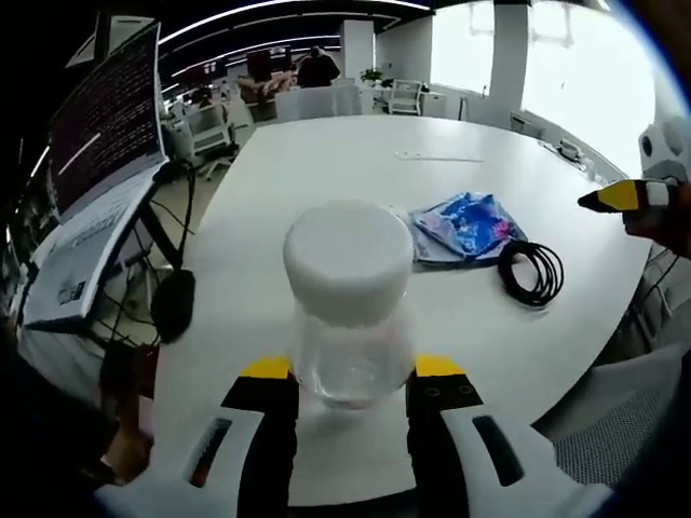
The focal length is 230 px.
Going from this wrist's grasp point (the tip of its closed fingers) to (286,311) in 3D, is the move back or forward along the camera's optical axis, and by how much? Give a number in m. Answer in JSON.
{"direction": "forward", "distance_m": 0.110}

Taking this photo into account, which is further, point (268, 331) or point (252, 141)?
point (252, 141)

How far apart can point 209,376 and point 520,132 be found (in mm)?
2730

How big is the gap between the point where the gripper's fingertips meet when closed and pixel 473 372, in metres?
0.147

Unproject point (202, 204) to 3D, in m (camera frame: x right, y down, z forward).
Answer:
(-1.447, -0.507, 1.814)

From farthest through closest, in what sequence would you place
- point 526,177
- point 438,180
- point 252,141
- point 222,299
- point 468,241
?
point 252,141
point 526,177
point 438,180
point 468,241
point 222,299

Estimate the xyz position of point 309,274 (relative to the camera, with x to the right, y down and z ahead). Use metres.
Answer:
(-0.009, 0.004, 0.049)

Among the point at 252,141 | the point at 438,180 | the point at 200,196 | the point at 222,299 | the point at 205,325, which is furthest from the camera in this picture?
the point at 200,196

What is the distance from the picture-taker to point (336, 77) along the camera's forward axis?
2.045 m

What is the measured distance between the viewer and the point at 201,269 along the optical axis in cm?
27.6

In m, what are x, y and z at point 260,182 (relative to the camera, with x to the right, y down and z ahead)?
(-0.198, -0.160, 0.447)

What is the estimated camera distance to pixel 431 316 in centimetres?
22.7

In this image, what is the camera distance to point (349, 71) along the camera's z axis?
3.787 m

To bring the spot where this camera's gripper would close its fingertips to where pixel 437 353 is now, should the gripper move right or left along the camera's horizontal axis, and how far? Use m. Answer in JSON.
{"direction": "right", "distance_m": 0.086}

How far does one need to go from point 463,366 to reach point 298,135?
0.791 meters

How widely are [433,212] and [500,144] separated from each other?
0.790m

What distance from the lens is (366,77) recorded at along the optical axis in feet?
9.097

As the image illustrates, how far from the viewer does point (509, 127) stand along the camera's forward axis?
49.55 inches

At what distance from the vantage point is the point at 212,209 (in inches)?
15.11

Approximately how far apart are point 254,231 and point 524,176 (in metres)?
0.733

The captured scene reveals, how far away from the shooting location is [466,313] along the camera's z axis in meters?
0.227

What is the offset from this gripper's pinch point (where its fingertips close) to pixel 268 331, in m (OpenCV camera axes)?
(-0.085, 0.027, 0.092)

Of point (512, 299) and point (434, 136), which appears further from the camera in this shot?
point (434, 136)

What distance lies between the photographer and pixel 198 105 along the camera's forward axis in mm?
1754

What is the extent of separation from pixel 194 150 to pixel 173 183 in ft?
2.390

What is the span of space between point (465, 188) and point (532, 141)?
49.68 inches

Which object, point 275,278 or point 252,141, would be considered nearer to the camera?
point 275,278
